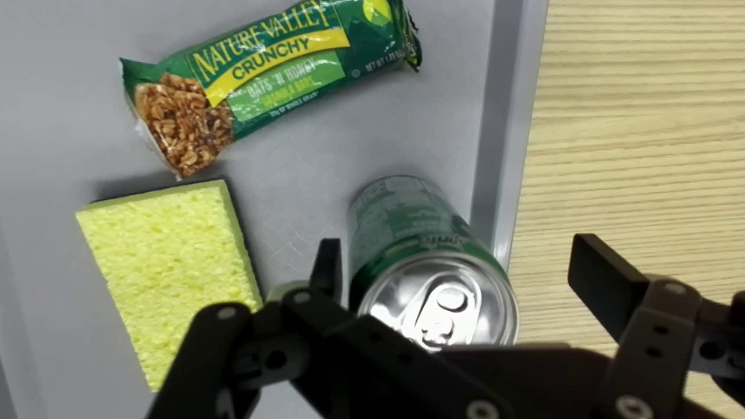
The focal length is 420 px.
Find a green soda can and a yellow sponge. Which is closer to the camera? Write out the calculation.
Green soda can: at (417, 238), depth ~ 14.0 cm
Yellow sponge: at (169, 267), depth ~ 21.5 cm
Compare the depths: 14.0 < 21.5
Closer to the camera: green soda can
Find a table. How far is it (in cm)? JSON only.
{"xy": [629, 146], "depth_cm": 23.5}
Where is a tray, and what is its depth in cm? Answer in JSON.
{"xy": [431, 121], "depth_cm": 22.0}
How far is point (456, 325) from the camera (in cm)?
13.7
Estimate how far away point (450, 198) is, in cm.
23.5
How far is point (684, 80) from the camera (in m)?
0.225
